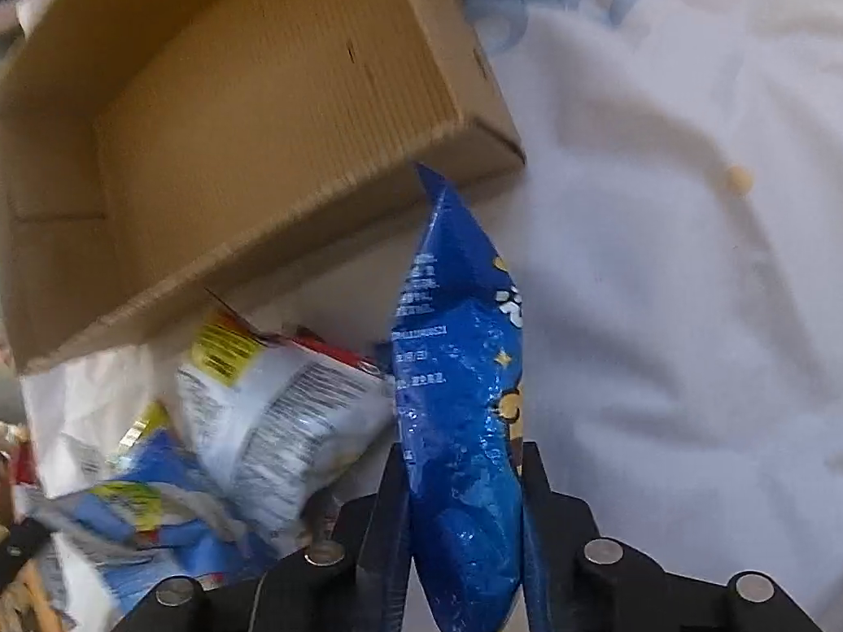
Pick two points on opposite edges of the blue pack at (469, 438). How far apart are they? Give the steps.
True size ≈ 2.5 cm
Edges: (400, 438), (521, 438)
Size in pixels = 521 - 400 = 121 px
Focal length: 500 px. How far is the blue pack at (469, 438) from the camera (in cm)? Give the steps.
Depth = focal length × true size / size in pixels = 500 × 2.5 / 121 = 10.3 cm
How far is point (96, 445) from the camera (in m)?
0.284
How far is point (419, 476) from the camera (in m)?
0.099
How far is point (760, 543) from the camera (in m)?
0.135
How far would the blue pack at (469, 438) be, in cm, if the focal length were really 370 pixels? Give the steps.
Depth = focal length × true size / size in pixels = 370 × 2.5 / 121 = 7.6 cm
